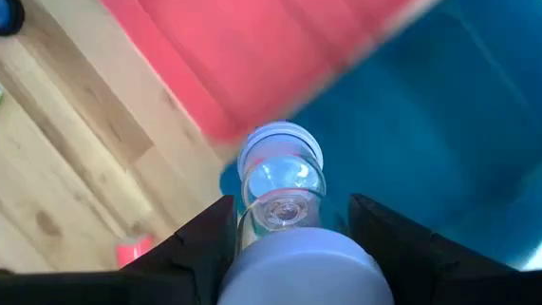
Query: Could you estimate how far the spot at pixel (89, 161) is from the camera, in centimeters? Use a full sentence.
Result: In camera coordinates, the spot at pixel (89, 161) has a depth of 31.4 cm.
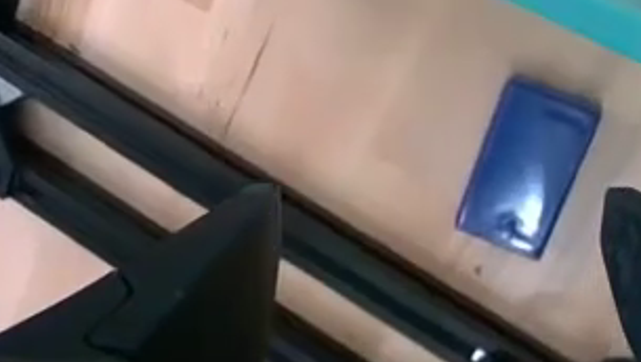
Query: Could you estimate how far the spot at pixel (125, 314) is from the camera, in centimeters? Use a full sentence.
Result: In camera coordinates, the spot at pixel (125, 314) has a depth of 7.0 cm.
